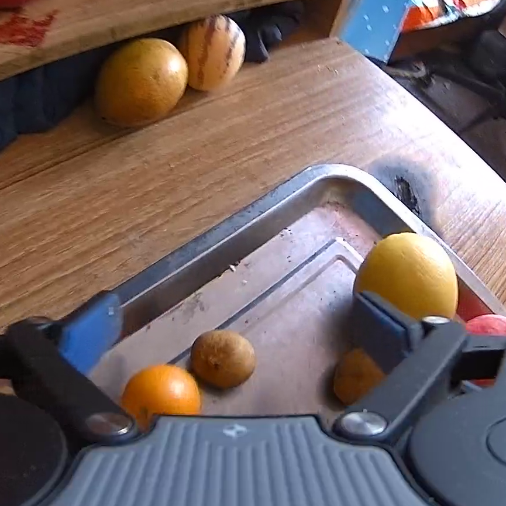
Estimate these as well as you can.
From this vantage point, how far off is the small brown fruit at (220, 355)? 18.3 centimetres from the camera.
Can I get the width of the small brown fruit at (220, 355)? 3.0 centimetres, roughly.
What's the z-distance of the yellow fruit at (143, 81) from the camera? 25.2 centimetres from the camera.
